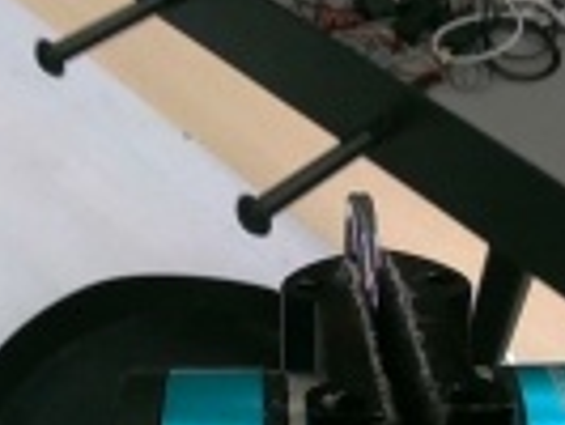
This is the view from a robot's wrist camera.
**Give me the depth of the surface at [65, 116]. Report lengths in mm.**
That's 456mm.

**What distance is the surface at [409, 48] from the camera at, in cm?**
Around 150.3cm.

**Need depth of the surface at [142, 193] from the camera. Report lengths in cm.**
It's roughly 42.6cm from the lens.

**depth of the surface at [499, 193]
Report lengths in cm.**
I'd estimate 18.8cm.

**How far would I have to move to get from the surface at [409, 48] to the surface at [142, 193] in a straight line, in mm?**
That's roughly 1137mm.

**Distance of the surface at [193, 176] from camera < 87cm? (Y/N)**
Y.

